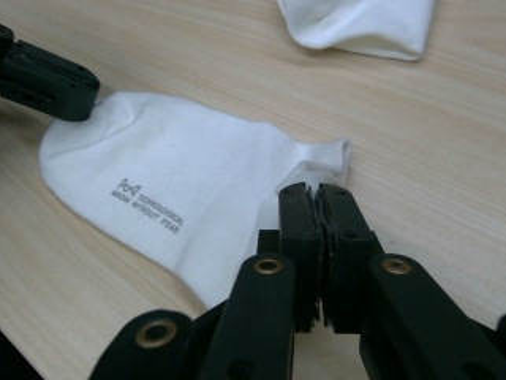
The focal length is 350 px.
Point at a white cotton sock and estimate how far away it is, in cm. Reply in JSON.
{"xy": [380, 27], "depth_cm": 17.9}
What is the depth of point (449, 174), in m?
0.149
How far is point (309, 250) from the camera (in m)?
0.073
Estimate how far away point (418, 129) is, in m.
0.163
